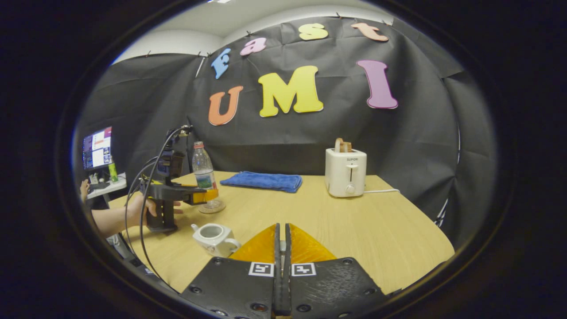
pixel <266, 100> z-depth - 69.6 cm
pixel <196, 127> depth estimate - 88.1 cm
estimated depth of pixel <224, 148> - 82.5 cm
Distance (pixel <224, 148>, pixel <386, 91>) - 95.0 cm
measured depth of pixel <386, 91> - 41.9 cm
